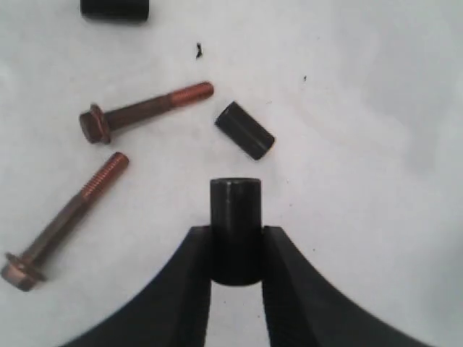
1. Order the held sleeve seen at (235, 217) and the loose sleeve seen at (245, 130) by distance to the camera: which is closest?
The held sleeve
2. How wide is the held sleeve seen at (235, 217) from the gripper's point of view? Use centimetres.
Approximately 1.5 cm
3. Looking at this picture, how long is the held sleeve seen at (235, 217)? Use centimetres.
Approximately 3.2 cm
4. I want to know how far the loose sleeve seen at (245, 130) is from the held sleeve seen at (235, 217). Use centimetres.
Approximately 11.3 cm
